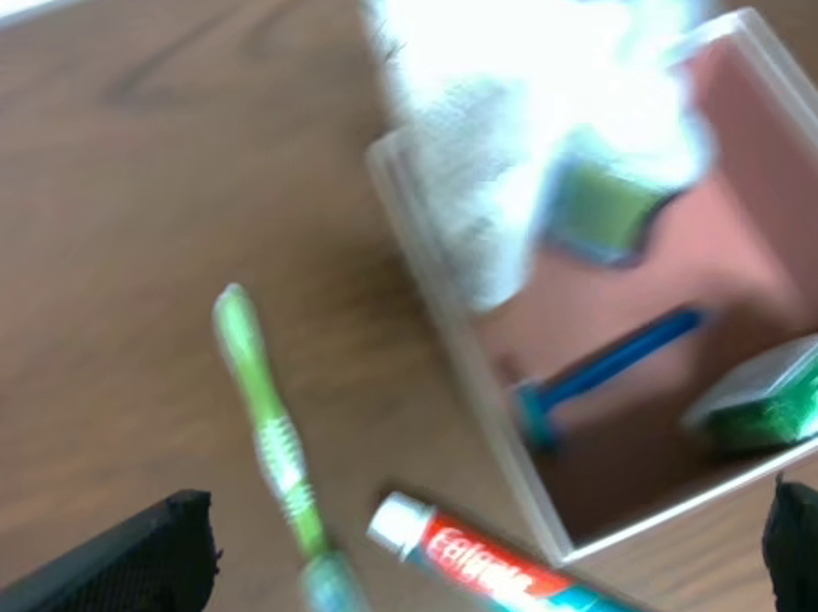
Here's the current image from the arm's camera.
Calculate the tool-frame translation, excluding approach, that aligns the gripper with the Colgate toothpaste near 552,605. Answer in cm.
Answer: 3.4 cm right and 16.4 cm down
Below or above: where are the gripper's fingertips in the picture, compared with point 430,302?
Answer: below
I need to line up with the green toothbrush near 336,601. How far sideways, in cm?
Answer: 6.6 cm left
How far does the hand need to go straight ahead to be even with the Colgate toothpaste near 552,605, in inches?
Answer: 4.3 in
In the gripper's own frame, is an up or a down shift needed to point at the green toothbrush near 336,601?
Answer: down
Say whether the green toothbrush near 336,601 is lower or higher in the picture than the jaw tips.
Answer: lower
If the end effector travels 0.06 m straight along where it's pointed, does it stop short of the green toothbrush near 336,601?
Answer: yes
